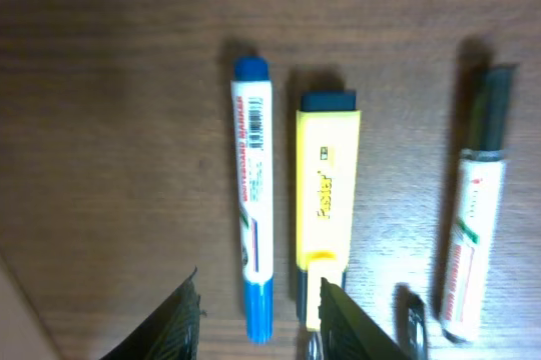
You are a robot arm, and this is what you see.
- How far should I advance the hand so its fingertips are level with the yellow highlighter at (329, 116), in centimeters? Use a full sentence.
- The fingertips would draw level with the yellow highlighter at (329, 116) after a forward move of 5.7 centimeters.
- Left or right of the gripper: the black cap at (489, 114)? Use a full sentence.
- To reach the black cap at (489, 114), the hand has to go right.
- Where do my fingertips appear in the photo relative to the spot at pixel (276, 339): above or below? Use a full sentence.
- In the photo, the fingertips are above the spot at pixel (276, 339).
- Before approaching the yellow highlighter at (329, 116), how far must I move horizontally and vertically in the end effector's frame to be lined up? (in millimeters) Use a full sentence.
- The in-plane displacement from the gripper axis to the yellow highlighter at (329, 116) amounts to 27 millimeters to the right and 40 millimeters up.
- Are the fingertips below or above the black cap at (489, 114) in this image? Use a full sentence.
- The fingertips appear below the black cap at (489, 114) in the image.
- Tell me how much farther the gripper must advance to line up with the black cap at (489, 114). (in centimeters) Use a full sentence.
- Along where the gripper points, the separation between its tips and the black cap at (489, 114) is 5.7 centimeters.
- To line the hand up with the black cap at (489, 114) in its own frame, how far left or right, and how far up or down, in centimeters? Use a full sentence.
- The alignment correction needed for the black cap at (489, 114) in gripper coordinates is 9.2 centimeters to the right and 4.1 centimeters up.
